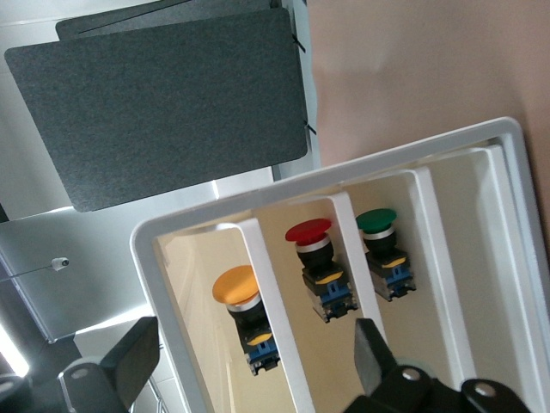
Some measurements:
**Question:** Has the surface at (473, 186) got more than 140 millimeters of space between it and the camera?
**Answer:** yes

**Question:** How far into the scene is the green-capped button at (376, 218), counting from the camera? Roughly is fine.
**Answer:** 298 millimeters

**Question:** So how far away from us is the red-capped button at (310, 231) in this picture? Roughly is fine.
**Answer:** 263 millimeters

